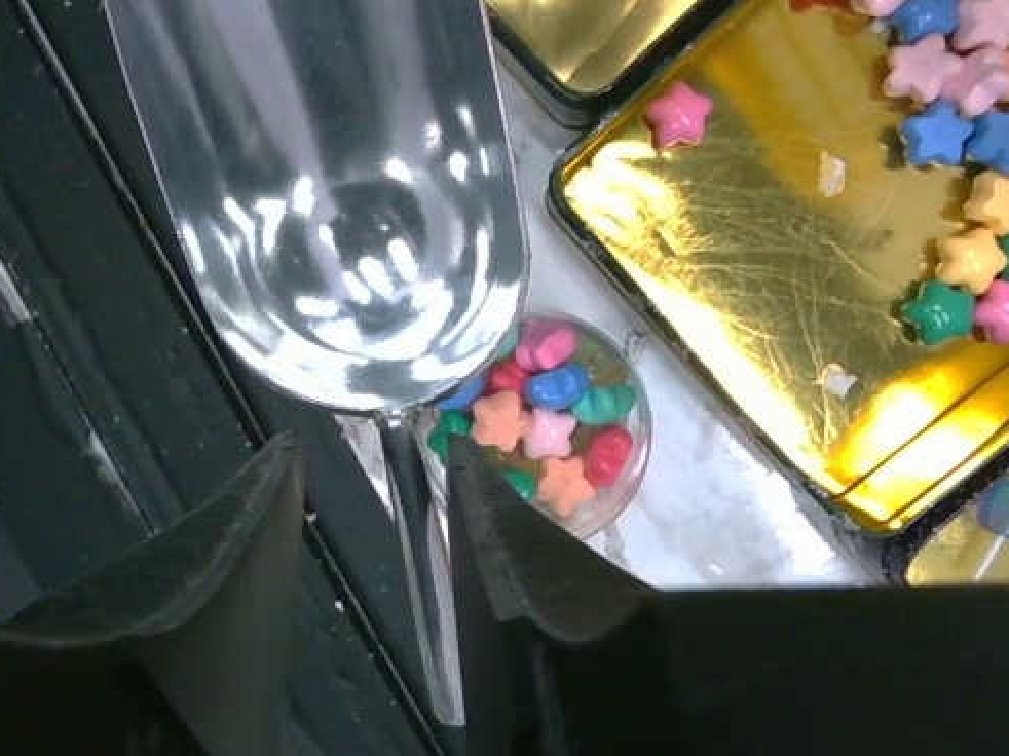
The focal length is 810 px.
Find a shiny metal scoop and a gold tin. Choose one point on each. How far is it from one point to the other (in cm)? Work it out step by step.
Shiny metal scoop: at (307, 66), depth ≈ 13.4 cm
Gold tin: at (777, 278), depth ≈ 31.1 cm
Difference in the image plane ≈ 16.1 cm
Depth difference = 31.1 - 13.4 = 17.7 cm
Straight-line distance = √(difference in the image plane² + depth difference²) = √(16.1² + 17.7²) = 23.9 cm
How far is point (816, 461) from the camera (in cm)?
31.4
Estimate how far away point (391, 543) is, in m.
0.348
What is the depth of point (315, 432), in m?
0.349
